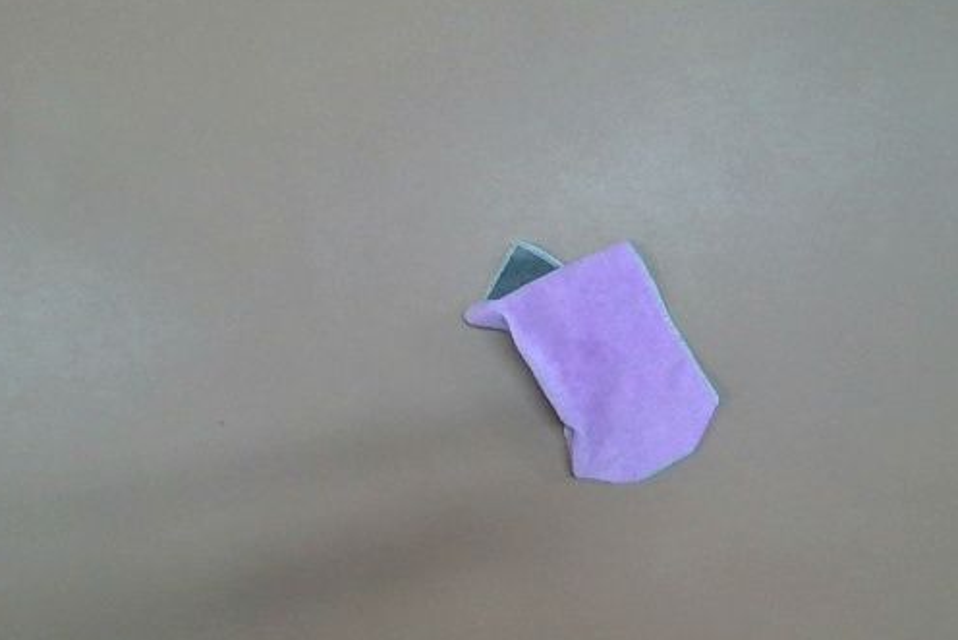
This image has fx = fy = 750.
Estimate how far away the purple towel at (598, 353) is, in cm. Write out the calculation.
Physical size ≈ 21.6 cm
Edge pixels: (523, 246), (674, 461)
Apparent size = sqrt((674 - 523)^2 + (461 - 246)^2) = 263 px
Distance from the camera = focal length * physical size / apparent size = 750 * 21.6 / 263 = 61.6 cm
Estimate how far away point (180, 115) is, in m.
0.60
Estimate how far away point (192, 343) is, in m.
0.63
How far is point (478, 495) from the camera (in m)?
0.64
